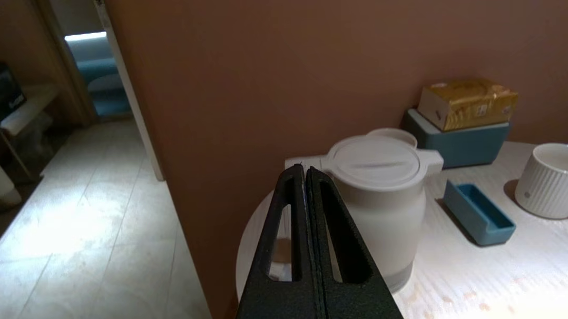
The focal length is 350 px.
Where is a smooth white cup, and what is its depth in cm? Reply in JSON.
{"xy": [565, 167], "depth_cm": 59.8}
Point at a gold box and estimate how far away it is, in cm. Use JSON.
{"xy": [469, 103], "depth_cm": 63.3}
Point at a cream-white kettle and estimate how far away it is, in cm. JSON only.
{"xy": [377, 167], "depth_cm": 42.1}
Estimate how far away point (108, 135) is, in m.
2.640
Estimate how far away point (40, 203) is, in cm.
203.8
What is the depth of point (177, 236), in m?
1.741
